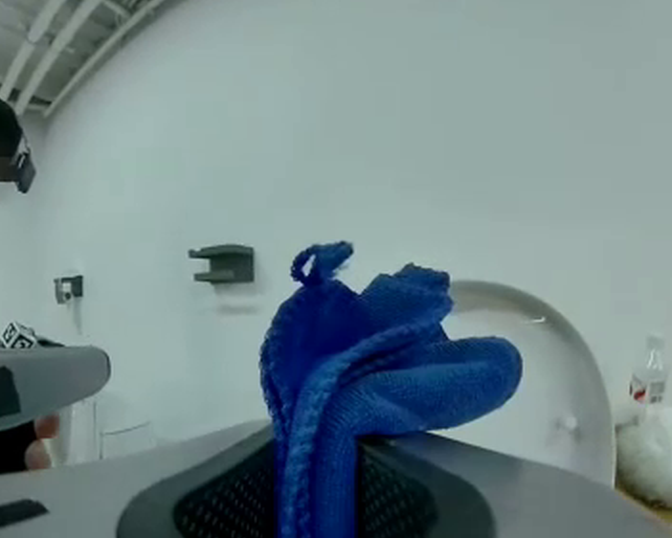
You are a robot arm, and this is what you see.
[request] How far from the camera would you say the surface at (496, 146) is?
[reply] Maybe 0.610 m.
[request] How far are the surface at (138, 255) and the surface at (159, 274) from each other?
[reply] About 0.181 m, straight-line.
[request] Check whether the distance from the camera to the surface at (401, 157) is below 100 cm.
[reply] Yes.
